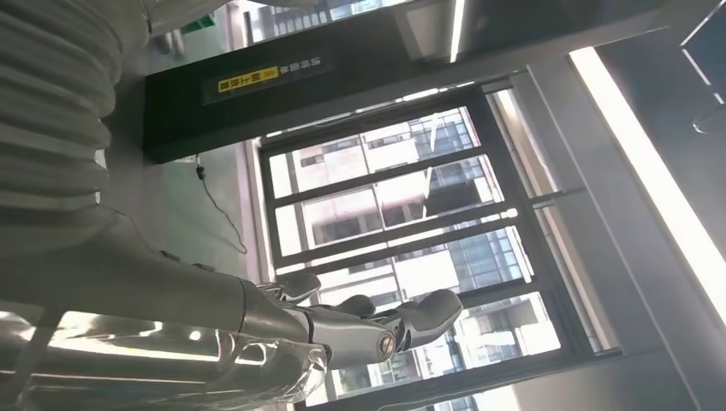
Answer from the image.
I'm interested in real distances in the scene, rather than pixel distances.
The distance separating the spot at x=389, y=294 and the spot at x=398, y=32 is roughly 2668 millimetres.
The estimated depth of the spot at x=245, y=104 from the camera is 476 millimetres.
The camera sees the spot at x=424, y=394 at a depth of 2566 millimetres.
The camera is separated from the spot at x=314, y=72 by 479 millimetres.
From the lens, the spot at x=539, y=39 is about 443 millimetres away.
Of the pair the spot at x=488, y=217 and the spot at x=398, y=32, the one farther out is the spot at x=488, y=217.
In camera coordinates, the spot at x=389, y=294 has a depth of 2979 millimetres.
